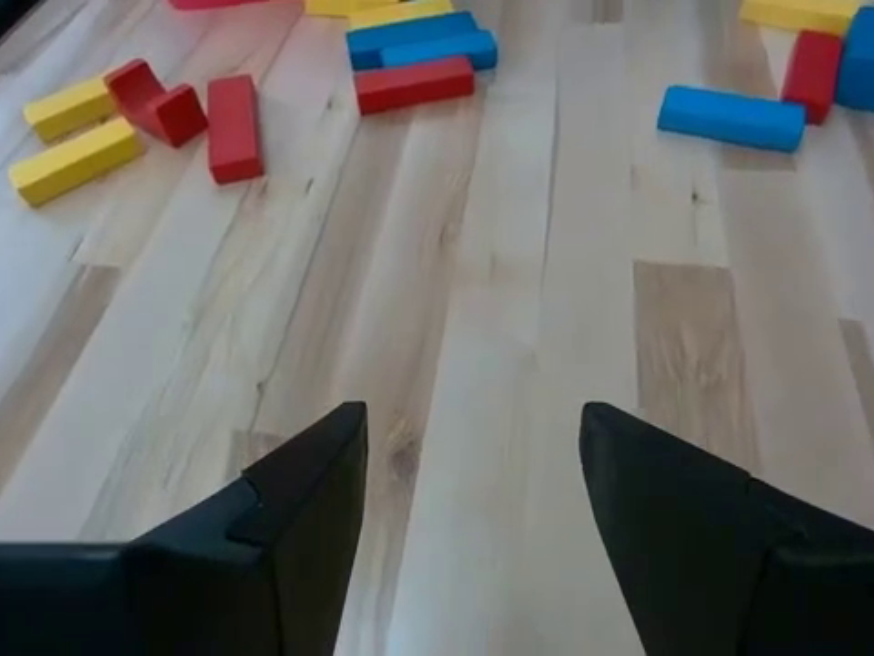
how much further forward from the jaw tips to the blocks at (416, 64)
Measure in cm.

Approximately 32.2 centimeters.

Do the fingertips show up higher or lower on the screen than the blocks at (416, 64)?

Lower.

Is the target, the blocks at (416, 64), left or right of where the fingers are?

Left.

